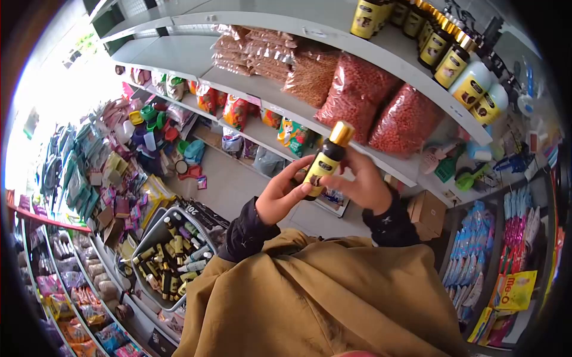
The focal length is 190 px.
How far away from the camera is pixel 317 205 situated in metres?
1.298

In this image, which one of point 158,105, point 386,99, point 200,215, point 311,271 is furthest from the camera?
point 158,105

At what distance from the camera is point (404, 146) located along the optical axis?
0.427 meters

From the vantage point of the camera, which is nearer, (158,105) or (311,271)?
(311,271)

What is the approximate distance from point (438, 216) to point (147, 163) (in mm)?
2183

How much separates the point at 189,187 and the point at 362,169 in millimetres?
1388

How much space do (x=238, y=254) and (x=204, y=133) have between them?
52.74 inches

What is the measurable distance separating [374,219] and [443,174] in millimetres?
755

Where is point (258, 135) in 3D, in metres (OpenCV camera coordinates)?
(-0.144, -0.230, 0.851)

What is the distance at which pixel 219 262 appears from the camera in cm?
29.9

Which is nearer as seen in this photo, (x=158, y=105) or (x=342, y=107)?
(x=342, y=107)

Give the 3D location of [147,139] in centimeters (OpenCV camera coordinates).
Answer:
(-107.1, -34.1, 107.1)

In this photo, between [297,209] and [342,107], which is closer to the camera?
[342,107]

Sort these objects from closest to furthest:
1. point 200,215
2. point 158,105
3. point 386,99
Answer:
1. point 386,99
2. point 200,215
3. point 158,105

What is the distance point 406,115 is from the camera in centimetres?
37.8

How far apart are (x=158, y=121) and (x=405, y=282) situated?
1617 mm

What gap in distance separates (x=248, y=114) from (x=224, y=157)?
1.963ft

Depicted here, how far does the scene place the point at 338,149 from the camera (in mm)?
250

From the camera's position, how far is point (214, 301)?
185mm

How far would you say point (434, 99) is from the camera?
22.9 centimetres

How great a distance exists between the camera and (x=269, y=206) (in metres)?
0.282

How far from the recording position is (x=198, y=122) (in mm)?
1348

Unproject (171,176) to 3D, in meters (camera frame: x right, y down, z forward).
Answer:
(-0.957, -0.064, 1.297)
